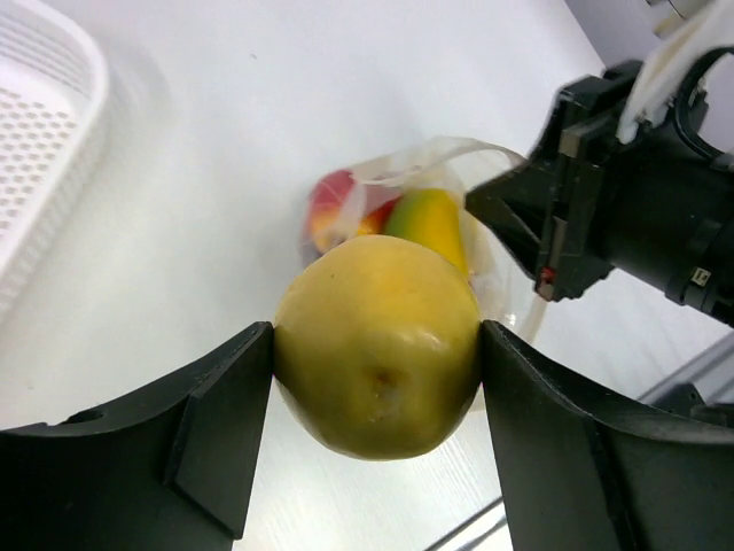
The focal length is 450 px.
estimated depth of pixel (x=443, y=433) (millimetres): 125
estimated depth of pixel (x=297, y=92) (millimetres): 484
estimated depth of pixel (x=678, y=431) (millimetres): 61
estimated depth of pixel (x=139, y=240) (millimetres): 402
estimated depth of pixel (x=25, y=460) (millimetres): 48
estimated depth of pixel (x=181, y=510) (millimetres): 81
